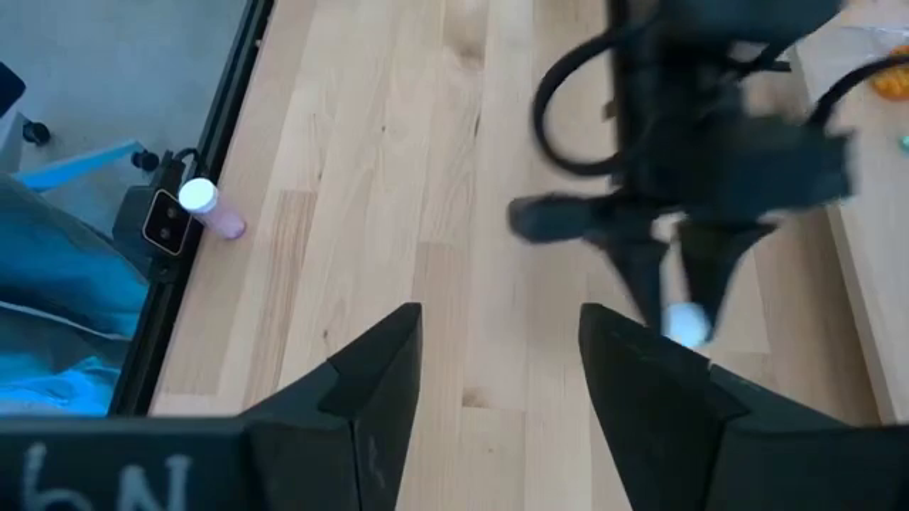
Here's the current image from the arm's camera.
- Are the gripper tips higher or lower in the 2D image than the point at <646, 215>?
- Lower.
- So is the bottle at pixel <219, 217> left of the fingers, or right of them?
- Left.
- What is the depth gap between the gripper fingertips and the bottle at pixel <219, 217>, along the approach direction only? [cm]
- ~25.0 cm.
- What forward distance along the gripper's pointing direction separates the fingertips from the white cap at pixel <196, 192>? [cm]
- ~23.7 cm.
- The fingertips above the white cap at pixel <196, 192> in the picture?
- No.
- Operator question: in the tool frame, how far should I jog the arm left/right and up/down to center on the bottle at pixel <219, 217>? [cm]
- Left: 19.3 cm; down: 4.7 cm.
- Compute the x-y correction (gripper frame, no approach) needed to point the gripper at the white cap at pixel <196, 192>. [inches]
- Left: 7.9 in; down: 0.9 in.
